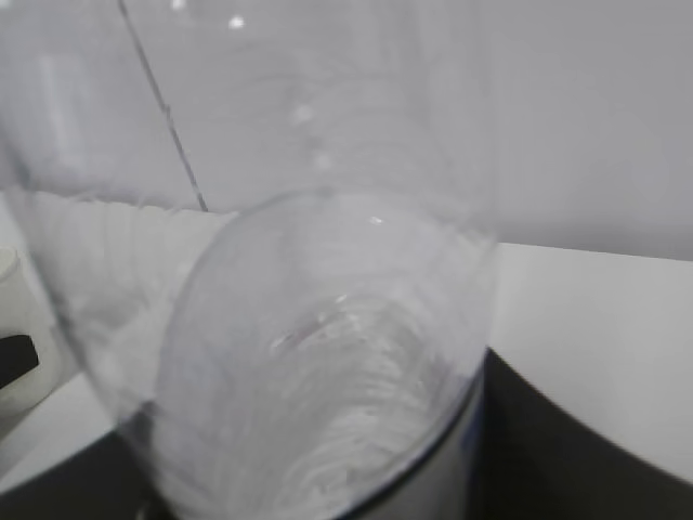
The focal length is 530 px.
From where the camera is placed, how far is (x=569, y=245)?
0.374 meters

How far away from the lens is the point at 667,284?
0.310 meters

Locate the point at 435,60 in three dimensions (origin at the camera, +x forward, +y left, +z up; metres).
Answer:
(0.336, -0.055, 0.114)

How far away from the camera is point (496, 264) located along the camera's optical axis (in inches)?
14.12

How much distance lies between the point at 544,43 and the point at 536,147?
66 mm

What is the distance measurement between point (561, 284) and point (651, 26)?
0.491ft

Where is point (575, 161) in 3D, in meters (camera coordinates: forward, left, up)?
(0.337, -0.143, 0.049)

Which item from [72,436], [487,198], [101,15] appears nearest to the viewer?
[72,436]

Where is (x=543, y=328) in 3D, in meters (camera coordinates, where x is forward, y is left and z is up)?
(0.304, -0.110, -0.050)

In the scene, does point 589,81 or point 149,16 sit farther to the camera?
point 149,16

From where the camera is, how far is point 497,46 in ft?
1.039

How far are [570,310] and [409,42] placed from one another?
0.626 ft

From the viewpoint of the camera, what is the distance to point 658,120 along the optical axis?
30.1 cm

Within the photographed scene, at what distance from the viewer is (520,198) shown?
0.370 m

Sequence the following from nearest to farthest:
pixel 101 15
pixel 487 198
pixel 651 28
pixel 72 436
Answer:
1. pixel 651 28
2. pixel 72 436
3. pixel 487 198
4. pixel 101 15

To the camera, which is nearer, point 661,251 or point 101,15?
point 661,251

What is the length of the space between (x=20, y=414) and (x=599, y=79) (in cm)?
41.2

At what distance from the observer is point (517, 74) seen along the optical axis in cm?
32.1

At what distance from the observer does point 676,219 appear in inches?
12.99

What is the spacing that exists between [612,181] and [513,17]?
11.8 centimetres

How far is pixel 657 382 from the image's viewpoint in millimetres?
259

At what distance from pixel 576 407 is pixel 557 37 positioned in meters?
0.199
